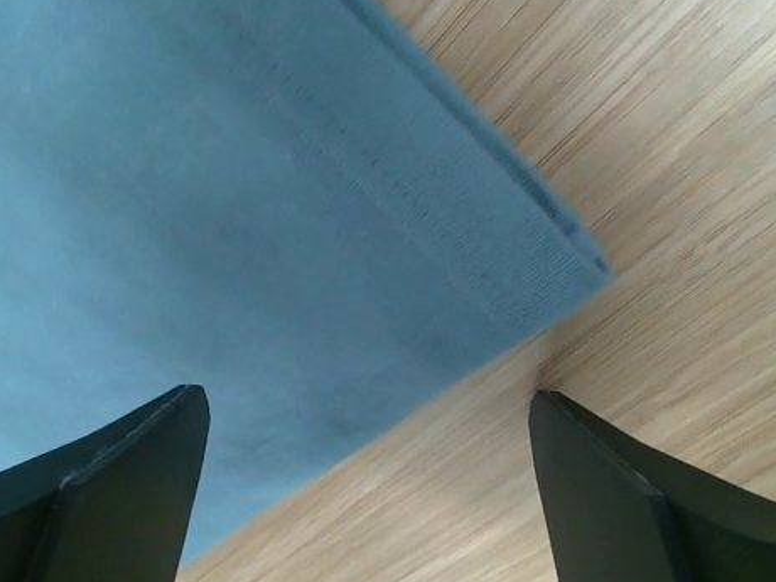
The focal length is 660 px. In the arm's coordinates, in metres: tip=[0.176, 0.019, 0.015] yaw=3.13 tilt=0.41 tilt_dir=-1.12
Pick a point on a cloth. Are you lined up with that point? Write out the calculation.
Cloth: at (150, 159)
Where the gripper would land: (372, 387)
Error right in the picture: about -0.047 m
Error up in the picture: about 0.052 m
Picture right, in the arm's axes = (cos(yaw), sin(yaw)) = (cos(3.13), sin(3.13)) = (-1.000, 0.012)
Picture up, in the arm's axes = (-sin(yaw), cos(yaw)) = (-0.012, -1.000)
Move = error right * picture right + error up * picture up = -0.047 * (-1.000, 0.012) + 0.052 * (-0.012, -1.000) = (0.046, -0.053) m
New position = tip + move = (0.176, 0.019) + (0.046, -0.053) = (0.222, -0.034) m
Length of the move = sqrt(0.046^2 + (-0.053)^2) = 0.070 m
Lined up (within 0.02 m)? 0.070 >= 0.02, so no
